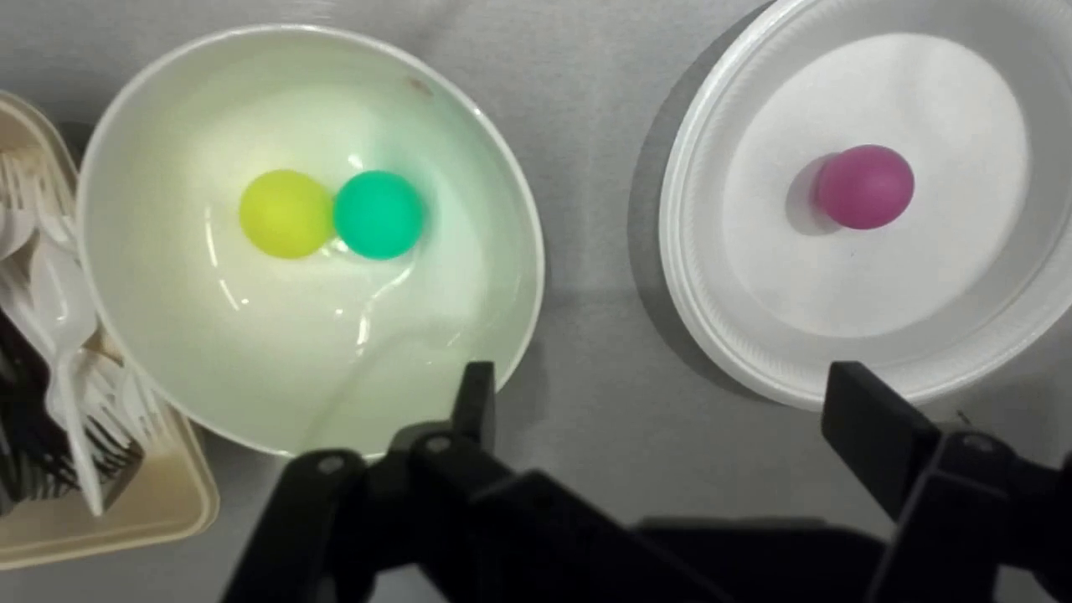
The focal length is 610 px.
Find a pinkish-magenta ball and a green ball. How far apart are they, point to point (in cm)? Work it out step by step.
Pinkish-magenta ball: pixel (865, 187), depth ≈ 27.6 cm
Green ball: pixel (378, 199), depth ≈ 26.3 cm
Offset across the image ≈ 21.6 cm
Depth offset = 27.6 - 26.3 = 1.3 cm
Distance = √(offset across the image² + depth offset²) = √(21.6² + 1.3²) = 21.6 cm
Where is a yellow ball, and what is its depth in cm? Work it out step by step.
Pixel: (285, 210)
Opposite edges: (286, 169), (286, 257)
Size in pixels = 257 - 169 = 88 px
Physical size ≈ 3.9 cm
Distance from the camera = focal length × physical size / size in pixels = 610 × 3.9 / 88 = 27.0 cm
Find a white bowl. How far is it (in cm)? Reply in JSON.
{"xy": [311, 350], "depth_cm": 30.1}
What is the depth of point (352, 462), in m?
0.109
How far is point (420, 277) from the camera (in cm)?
29.8
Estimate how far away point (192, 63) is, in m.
0.236
